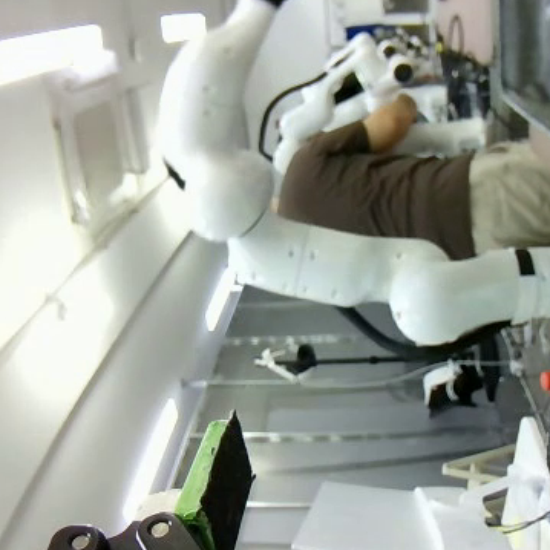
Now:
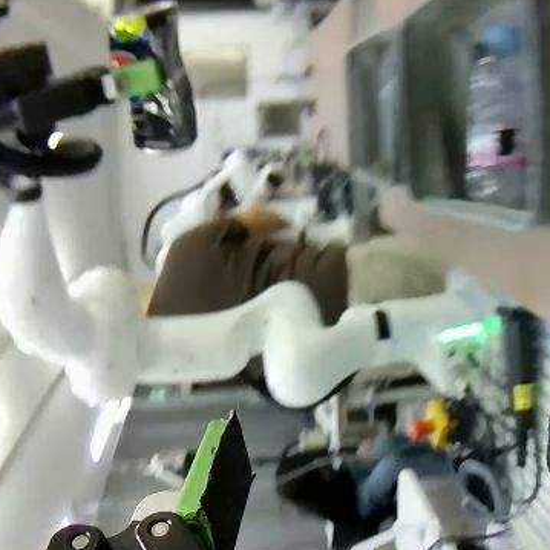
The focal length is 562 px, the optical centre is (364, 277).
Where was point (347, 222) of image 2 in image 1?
[481, 123]
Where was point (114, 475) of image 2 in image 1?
[226, 350]
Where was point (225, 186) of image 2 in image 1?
[351, 74]
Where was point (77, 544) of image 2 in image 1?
on the gripper
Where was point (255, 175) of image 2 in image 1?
[382, 65]
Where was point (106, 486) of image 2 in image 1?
[215, 364]
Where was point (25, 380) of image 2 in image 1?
[136, 264]
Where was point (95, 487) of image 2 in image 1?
[204, 365]
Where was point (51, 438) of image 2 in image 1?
[161, 320]
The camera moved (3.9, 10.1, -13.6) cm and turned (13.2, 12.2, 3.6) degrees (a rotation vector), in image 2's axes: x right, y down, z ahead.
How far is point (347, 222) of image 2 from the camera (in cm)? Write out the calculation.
In image 1: (481, 123)
Lens distortion: too large to triangulate
Depth ≈ 206.3 cm
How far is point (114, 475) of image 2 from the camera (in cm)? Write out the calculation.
In image 1: (226, 350)
Lens distortion: too large to triangulate
Depth ≈ 409.6 cm
